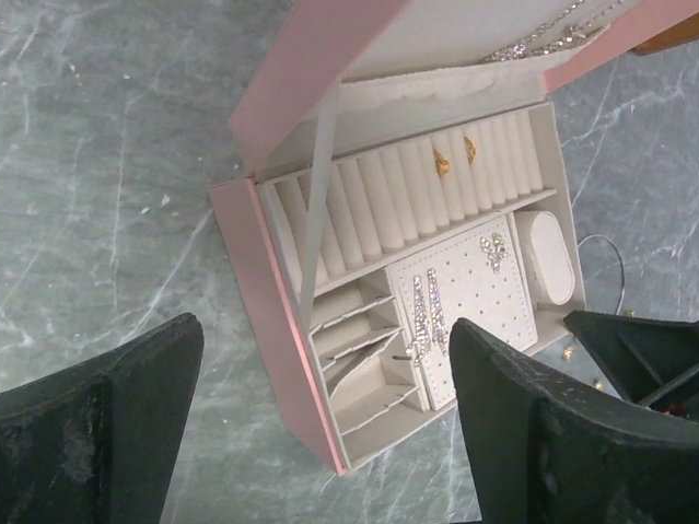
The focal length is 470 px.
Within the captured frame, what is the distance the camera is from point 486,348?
0.364ft

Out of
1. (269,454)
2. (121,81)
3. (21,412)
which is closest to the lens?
(21,412)

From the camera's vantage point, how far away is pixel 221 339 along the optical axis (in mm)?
303

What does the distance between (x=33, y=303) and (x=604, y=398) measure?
0.271 metres

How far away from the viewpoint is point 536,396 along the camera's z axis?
0.273ft

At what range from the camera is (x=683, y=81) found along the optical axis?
1.907 feet

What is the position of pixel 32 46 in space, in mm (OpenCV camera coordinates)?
(-165, -112, 242)

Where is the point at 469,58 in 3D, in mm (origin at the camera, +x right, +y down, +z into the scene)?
(62, -106, 245)

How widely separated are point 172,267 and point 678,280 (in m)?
0.618

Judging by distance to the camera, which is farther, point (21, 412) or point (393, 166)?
point (393, 166)

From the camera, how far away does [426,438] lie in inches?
15.66

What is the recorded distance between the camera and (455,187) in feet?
1.002

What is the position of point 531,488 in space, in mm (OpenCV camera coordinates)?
(32, 40, 84)

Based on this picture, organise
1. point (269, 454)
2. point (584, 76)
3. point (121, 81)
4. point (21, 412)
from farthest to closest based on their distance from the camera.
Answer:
point (584, 76) > point (269, 454) > point (121, 81) > point (21, 412)

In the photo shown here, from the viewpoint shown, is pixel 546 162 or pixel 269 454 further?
pixel 546 162

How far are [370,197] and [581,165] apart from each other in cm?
31.8

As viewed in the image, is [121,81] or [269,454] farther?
[269,454]

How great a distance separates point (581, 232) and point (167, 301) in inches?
16.22

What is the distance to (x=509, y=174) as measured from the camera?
331 mm

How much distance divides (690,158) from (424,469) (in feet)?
1.722

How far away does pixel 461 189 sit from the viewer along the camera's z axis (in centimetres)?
30.9

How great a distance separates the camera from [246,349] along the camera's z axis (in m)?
0.312

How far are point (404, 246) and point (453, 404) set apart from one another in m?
0.103
